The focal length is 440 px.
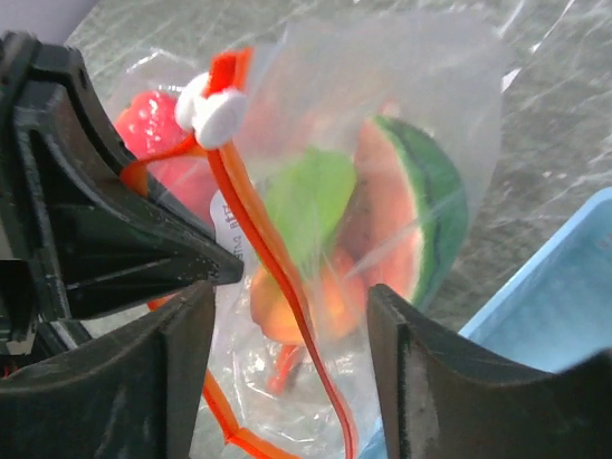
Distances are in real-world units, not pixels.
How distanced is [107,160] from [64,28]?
55.3 centimetres

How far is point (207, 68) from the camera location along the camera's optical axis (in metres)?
0.48

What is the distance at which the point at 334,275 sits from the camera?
25.6 centimetres

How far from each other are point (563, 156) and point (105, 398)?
1.211ft

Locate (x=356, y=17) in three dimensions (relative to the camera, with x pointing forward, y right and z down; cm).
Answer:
(43.9, 5.1, -21.1)

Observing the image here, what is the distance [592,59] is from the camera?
35.5 cm

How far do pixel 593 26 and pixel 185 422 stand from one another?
429mm

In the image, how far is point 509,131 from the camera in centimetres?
35.9

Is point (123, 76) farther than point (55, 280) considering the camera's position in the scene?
Yes

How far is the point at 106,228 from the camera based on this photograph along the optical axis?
0.551 ft

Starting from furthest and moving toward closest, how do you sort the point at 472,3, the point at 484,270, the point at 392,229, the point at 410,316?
the point at 472,3, the point at 484,270, the point at 392,229, the point at 410,316

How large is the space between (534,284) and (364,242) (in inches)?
5.22

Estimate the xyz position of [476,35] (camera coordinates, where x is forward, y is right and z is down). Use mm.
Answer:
(393, 153, -174)

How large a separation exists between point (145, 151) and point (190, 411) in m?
0.30

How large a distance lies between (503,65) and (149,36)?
39.7 cm

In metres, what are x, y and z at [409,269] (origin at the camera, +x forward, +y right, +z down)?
(0.248, 0.058, 0.023)

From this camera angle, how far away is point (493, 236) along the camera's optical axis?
1.113ft

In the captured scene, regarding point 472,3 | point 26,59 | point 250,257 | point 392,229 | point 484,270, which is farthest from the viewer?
point 472,3

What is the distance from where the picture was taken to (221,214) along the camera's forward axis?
212mm

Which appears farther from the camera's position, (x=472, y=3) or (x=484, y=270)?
(x=472, y=3)

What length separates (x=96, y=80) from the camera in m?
0.53

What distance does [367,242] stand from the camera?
0.845ft

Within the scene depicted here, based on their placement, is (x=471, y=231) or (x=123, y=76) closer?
(x=471, y=231)
